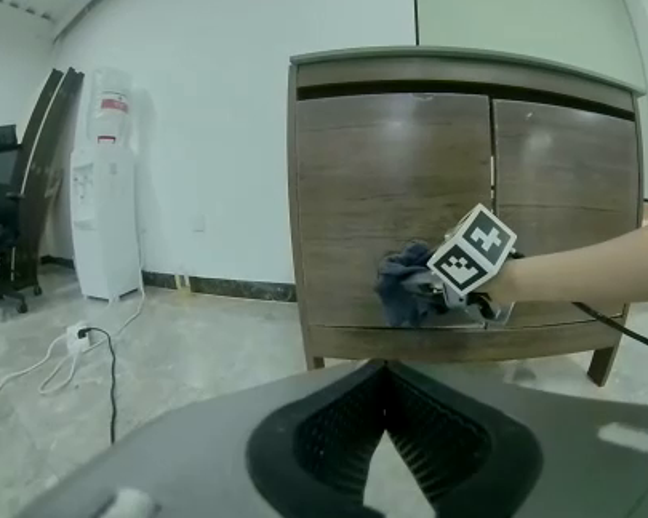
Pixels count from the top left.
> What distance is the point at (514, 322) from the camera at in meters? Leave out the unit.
0.371
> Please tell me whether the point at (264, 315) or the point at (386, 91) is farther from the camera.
point at (264, 315)
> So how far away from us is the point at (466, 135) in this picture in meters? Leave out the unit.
0.337
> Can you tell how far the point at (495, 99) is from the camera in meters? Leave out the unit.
0.305
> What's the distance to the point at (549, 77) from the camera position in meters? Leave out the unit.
0.252
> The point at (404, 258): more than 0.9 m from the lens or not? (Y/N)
N
